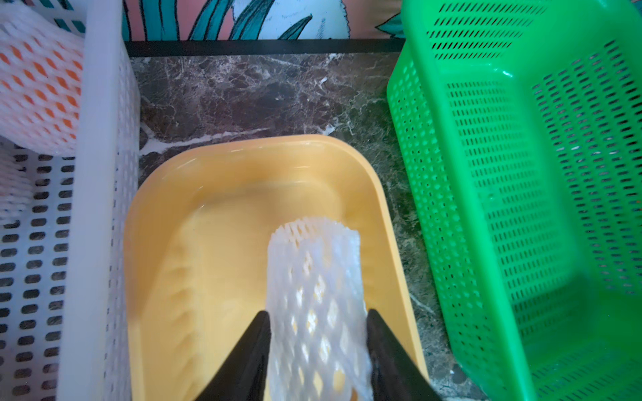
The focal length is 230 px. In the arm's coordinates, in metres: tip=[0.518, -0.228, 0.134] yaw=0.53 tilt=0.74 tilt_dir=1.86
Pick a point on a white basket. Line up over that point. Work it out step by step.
White basket: at (97, 224)
Where the gripper would land: (315, 321)
Error right in the picture ~ -0.090 m
Error up in the picture ~ 0.036 m
Picture right, in the arm's axes = (cos(yaw), sin(yaw)) = (cos(0.53), sin(0.53)) = (0.863, 0.506)
Picture up, in the arm's axes = (-sin(yaw), cos(yaw)) = (-0.506, 0.863)
Move = error right * picture right + error up * picture up = -0.090 * (0.863, 0.506) + 0.036 * (-0.506, 0.863) = (-0.096, -0.014) m
New position = tip + move = (0.518, -0.228) + (-0.096, -0.014) = (0.422, -0.242) m
Distance to move = sqrt((-0.096)**2 + (-0.014)**2) = 0.097 m
Lined up already (within 0.02 m)? 0.097 >= 0.02, so no
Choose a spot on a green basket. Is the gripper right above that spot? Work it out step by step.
Green basket: at (516, 91)
Where the gripper would land: (315, 321)
Error right in the picture ~ 0.291 m
Error up in the picture ~ 0.221 m
Picture right, in the arm's axes = (cos(yaw), sin(yaw)) = (cos(0.53), sin(0.53)) = (0.863, 0.506)
Picture up, in the arm's axes = (-sin(yaw), cos(yaw)) = (-0.506, 0.863)
Move = error right * picture right + error up * picture up = 0.291 * (0.863, 0.506) + 0.221 * (-0.506, 0.863) = (0.139, 0.338) m
New position = tip + move = (0.518, -0.228) + (0.139, 0.338) = (0.657, 0.110) m
Distance to move = sqrt(0.139**2 + 0.338**2) = 0.365 m
Lined up (within 0.02 m)? 0.365 >= 0.02, so no
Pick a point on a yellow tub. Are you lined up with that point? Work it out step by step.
Yellow tub: at (212, 202)
Where the gripper would land: (315, 321)
Error right in the picture ~ -0.068 m
Error up in the picture ~ 0.066 m
Picture right, in the arm's axes = (cos(yaw), sin(yaw)) = (cos(0.53), sin(0.53)) = (0.863, 0.506)
Picture up, in the arm's axes = (-sin(yaw), cos(yaw)) = (-0.506, 0.863)
Move = error right * picture right + error up * picture up = -0.068 * (0.863, 0.506) + 0.066 * (-0.506, 0.863) = (-0.092, 0.023) m
New position = tip + move = (0.518, -0.228) + (-0.092, 0.023) = (0.426, -0.205) m
Distance to move = sqrt((-0.092)**2 + 0.023**2) = 0.095 m
Lined up (within 0.02 m)? 0.095 >= 0.02, so no
